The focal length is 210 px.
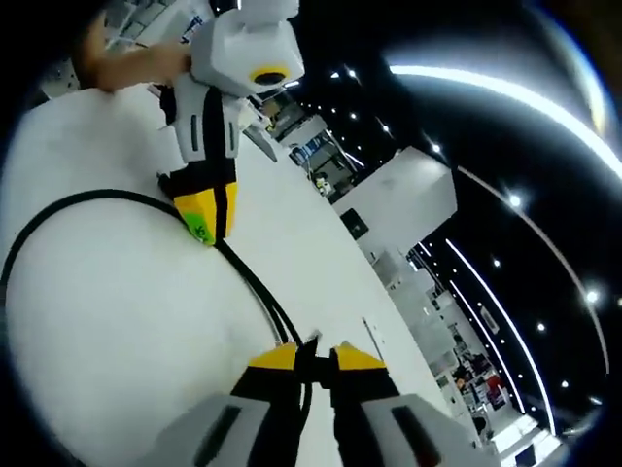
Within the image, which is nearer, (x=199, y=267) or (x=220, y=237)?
(x=199, y=267)

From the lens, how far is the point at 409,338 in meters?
0.685

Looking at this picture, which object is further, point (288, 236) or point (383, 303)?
point (383, 303)

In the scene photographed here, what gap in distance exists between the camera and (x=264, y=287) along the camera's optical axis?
18.1cm

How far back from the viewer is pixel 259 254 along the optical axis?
8.91 inches

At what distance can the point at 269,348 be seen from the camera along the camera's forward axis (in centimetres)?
14.2

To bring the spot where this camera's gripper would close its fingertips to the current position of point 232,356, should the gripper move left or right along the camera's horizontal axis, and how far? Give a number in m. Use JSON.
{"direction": "left", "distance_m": 0.063}

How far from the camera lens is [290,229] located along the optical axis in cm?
37.2

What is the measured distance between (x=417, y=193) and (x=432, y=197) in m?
0.356

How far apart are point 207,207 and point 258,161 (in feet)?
1.487

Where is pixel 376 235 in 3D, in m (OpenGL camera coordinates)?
(0.940, 0.173, -2.949)

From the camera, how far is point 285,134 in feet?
18.779

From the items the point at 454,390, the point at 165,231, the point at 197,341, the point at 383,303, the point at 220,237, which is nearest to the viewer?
the point at 197,341

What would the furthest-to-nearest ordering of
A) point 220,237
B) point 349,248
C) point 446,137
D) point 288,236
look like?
point 446,137
point 349,248
point 288,236
point 220,237

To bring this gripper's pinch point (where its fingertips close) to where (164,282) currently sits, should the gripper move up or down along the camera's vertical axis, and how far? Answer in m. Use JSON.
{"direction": "up", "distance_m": 0.034}

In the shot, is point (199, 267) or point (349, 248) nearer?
point (199, 267)

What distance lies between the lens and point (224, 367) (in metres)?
0.099

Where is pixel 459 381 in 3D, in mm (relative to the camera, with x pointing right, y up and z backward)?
(2091, -1928, -1885)

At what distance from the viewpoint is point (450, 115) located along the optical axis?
1923 millimetres

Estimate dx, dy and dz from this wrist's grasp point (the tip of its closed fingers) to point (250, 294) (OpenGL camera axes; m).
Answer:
(-0.066, 0.015, -0.040)

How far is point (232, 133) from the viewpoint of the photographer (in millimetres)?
150

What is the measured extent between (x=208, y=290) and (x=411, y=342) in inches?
30.94

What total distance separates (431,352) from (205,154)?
1.064 m

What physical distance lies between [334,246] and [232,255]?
18.20 inches

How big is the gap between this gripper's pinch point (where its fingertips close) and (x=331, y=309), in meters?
0.164

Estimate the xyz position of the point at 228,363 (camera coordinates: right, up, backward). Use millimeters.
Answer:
(-52, -71, -104)

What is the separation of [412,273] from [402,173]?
172.3 centimetres
